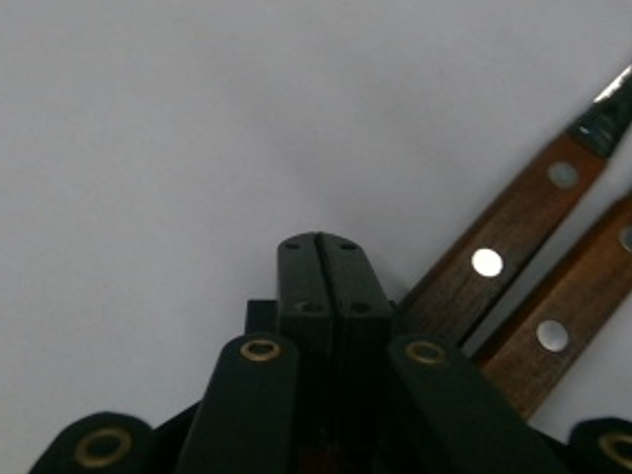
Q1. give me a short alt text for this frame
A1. Black gripper beside riveted wooden handles on a pale surface

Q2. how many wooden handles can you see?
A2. two

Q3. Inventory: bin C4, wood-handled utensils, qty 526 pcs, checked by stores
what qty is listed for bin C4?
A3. 526 pcs

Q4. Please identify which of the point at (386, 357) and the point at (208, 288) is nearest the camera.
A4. point at (386, 357)

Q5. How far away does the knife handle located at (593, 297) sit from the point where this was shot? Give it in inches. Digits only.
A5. 4.3

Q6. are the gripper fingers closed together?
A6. Yes, the two black fingers are pressed together.

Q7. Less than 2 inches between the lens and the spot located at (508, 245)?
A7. No.

